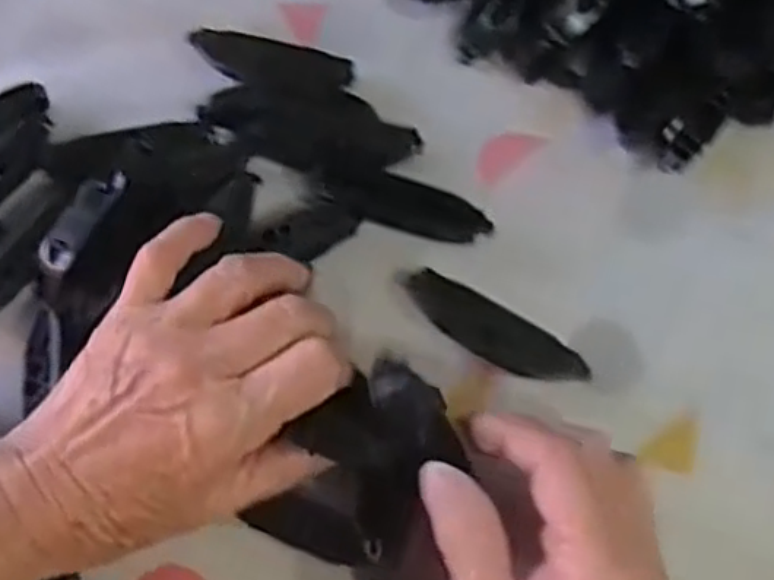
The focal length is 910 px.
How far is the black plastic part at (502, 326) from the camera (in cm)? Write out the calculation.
Edge pixels: (398, 276), (583, 382)
Actual size ≈ 9.1 cm
Size in the image = √((583 − 398)² + (382 − 276)²) = 213 px
Depth = focal length × actual size / size in the image = 910 × 9.1 / 213 = 38.9 cm
